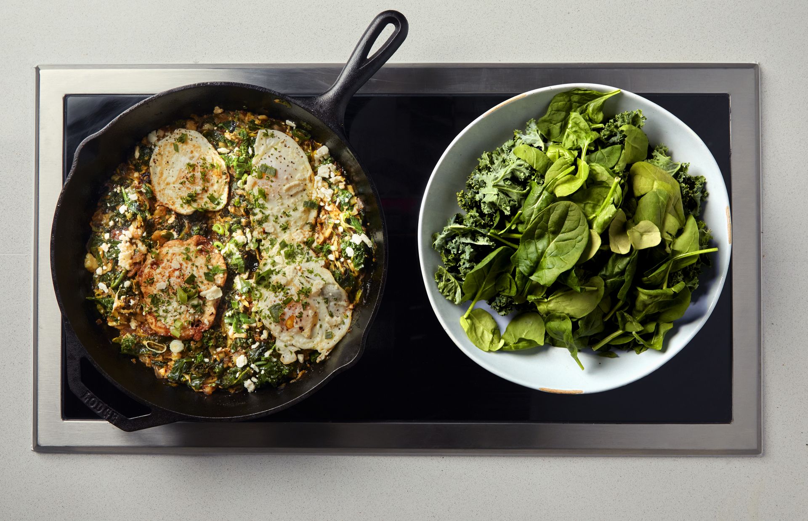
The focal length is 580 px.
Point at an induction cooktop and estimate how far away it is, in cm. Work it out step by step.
Pixel: (407, 327)
Edges: (43, 279), (751, 294)
Size in the image = sqrt((751 - 43)^2 + (294 - 279)^2) = 708 px
Physical size: about 70.0 cm
Depth = focal length * physical size / size in the image = 580 * 70.0 / 708 = 57.3 cm
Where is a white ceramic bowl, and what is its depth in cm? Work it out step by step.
Pixel: (551, 357)
Edges: (488, 112), (648, 372)
Size in the image = sqrt((648 - 488)^2 + (372 - 112)^2) = 305 px
Physical size: about 26.4 cm
Depth = focal length * physical size / size in the image = 580 * 26.4 / 305 = 50.2 cm
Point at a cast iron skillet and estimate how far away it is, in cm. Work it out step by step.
Pixel: (99, 172)
Edges: (86, 402), (387, 10)
Size in the image = sqrt((387 - 86)^2 + (402 - 10)^2) = 494 px
Physical size: about 45.7 cm
Depth = focal length * physical size / size in the image = 580 * 45.7 / 494 = 53.7 cm
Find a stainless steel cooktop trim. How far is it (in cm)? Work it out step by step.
Pixel: (417, 431)
Edges: (38, 267), (756, 278)
Size in the image = sqrt((756 - 38)^2 + (278 - 267)^2) = 718 px
Physical size: about 71.7 cm
Depth = focal length * physical size / size in the image = 580 * 71.7 / 718 = 57.9 cm
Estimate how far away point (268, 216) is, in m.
0.546
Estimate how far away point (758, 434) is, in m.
0.586
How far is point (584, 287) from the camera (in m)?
0.445
